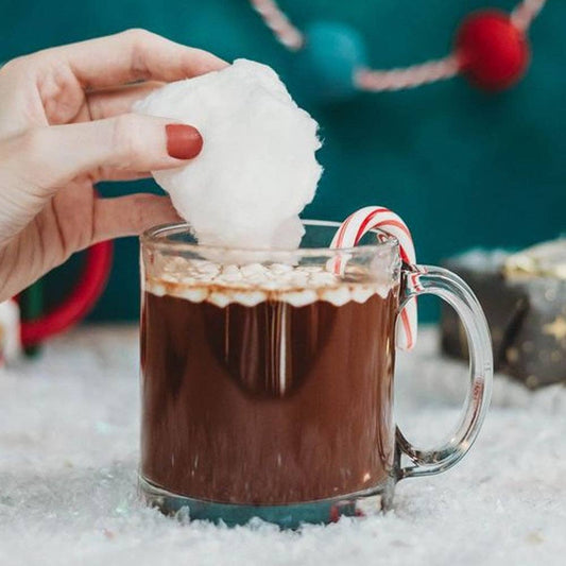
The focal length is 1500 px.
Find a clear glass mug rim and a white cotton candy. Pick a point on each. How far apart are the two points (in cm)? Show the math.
Clear glass mug rim: pixel (163, 244), depth ≈ 47.4 cm
White cotton candy: pixel (241, 157), depth ≈ 47.2 cm
Offset in the image plane ≈ 3.7 cm
Depth offset = 47.4 - 47.2 = 0.2 cm
Distance = √(offset in the image plane² + depth offset²) = √(3.7² + 0.2²) = 3.7 cm
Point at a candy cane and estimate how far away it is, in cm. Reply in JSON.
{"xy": [406, 252], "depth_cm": 50.3}
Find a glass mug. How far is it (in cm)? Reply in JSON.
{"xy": [286, 377], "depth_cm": 46.2}
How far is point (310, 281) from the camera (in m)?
0.461
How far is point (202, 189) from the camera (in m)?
0.478
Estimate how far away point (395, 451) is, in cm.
50.0
